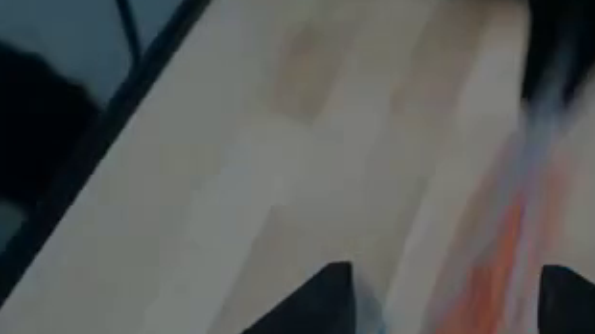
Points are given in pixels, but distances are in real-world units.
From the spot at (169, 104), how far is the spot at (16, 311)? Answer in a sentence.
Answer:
The actual distance between the spot at (169, 104) and the spot at (16, 311) is close to 160 mm.
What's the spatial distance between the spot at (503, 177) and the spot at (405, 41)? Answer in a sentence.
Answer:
The estimated distance from the spot at (405, 41) to the spot at (503, 177) is 130 mm.
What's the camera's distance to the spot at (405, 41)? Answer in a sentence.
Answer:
The camera sees the spot at (405, 41) at a depth of 451 mm.
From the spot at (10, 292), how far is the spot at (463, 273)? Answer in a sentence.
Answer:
Measured in 3D, the distance from the spot at (10, 292) to the spot at (463, 273) is 262 mm.
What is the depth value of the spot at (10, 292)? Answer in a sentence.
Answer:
The spot at (10, 292) sits 381 mm from the camera.
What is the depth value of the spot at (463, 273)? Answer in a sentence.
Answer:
The distance between the camera and the spot at (463, 273) comes out to 352 mm.
